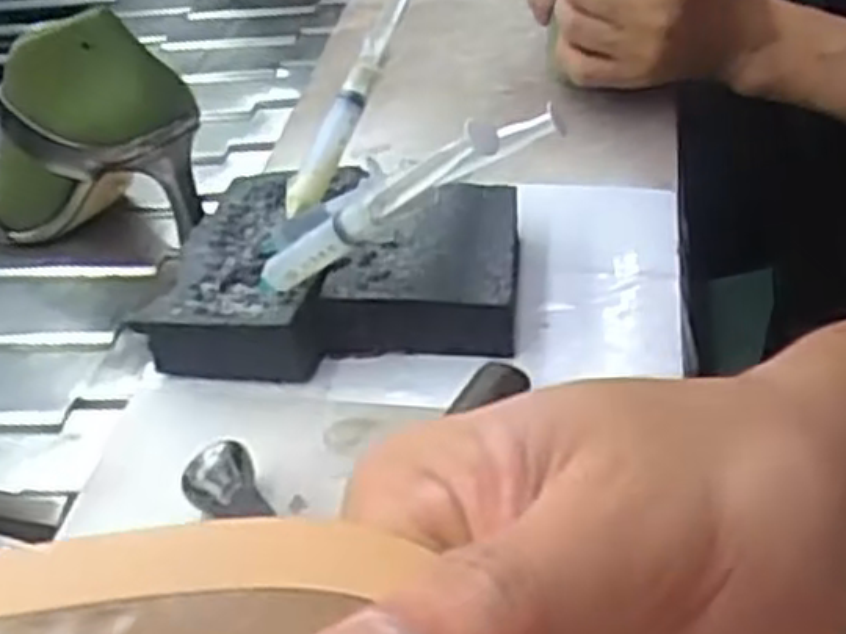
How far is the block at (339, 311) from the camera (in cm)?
53.3
